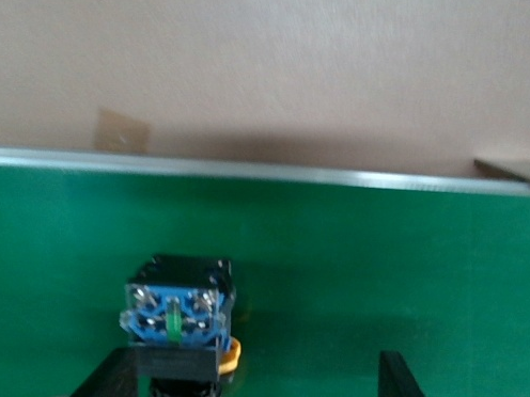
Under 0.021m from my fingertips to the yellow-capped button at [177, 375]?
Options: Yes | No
No
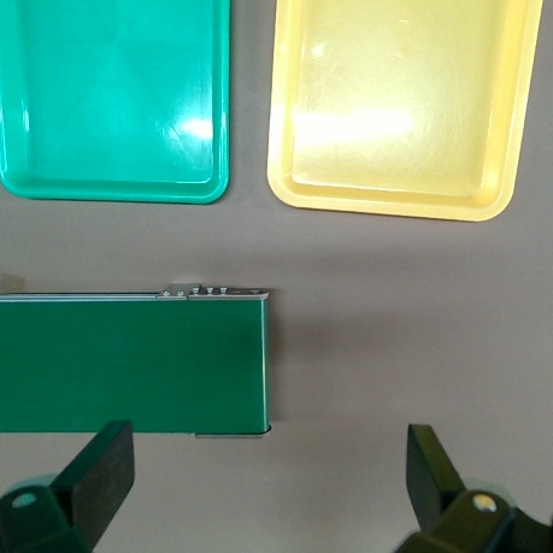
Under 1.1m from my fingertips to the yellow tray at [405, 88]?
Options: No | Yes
Yes
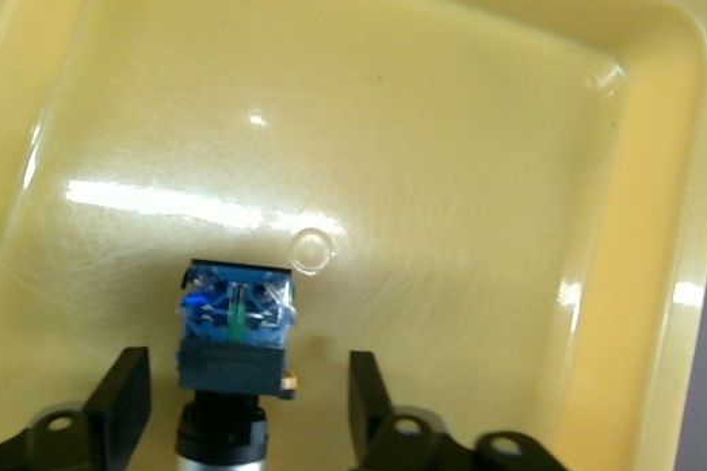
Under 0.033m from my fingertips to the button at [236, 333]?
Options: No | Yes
Yes
